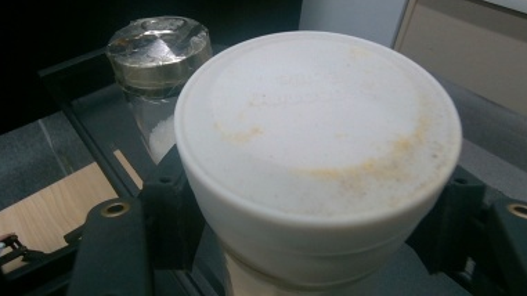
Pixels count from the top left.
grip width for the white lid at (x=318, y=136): 6 centimetres
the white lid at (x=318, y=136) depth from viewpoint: 6 centimetres
